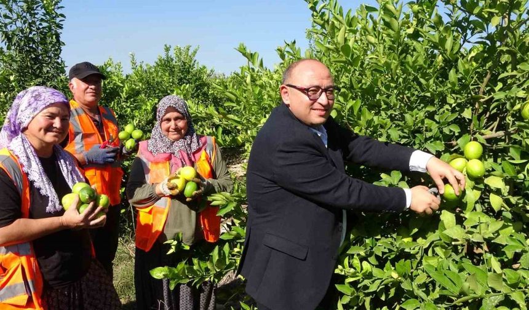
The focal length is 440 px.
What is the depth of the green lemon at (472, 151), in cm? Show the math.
Edge pixels: (463, 150), (483, 150)
True size ≈ 7.8 cm
Apparent size = 483 - 463 = 20 px
Distance = focal length · true size / apparent size = 440 · 7.8 / 20 = 171.6 cm
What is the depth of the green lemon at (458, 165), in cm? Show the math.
Edge pixels: (450, 161), (464, 170)
True size ≈ 6.8 cm
Apparent size = √((464 - 450)² + (170 - 161)²) = 17 px
Distance = focal length · true size / apparent size = 440 · 6.8 / 17 = 176.0 cm
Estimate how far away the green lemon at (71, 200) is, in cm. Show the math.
Edge pixels: (61, 202), (79, 197)
True size ≈ 9.9 cm
Apparent size = √((79 - 61)² + (202 - 197)²) = 19 px
Distance = focal length · true size / apparent size = 440 · 9.9 / 19 = 229.3 cm
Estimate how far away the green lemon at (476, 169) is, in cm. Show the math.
Edge pixels: (475, 158), (475, 178)
True size ≈ 7.4 cm
Apparent size = 178 - 158 = 20 px
Distance = focal length · true size / apparent size = 440 · 7.4 / 20 = 162.8 cm
